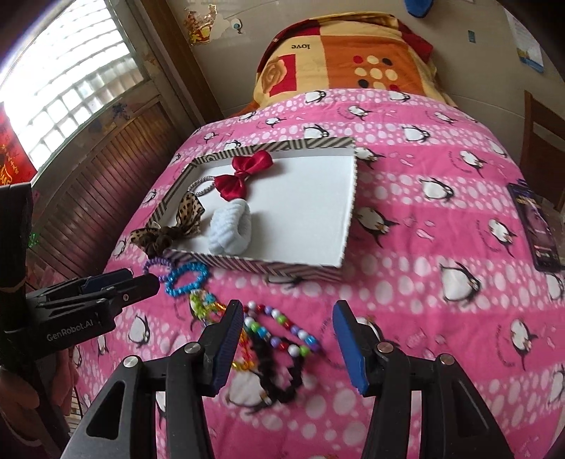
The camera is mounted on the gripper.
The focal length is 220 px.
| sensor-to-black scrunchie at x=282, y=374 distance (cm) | 18.0 |
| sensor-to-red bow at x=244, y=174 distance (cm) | 34.3 |
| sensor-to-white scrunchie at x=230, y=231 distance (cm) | 23.7 |
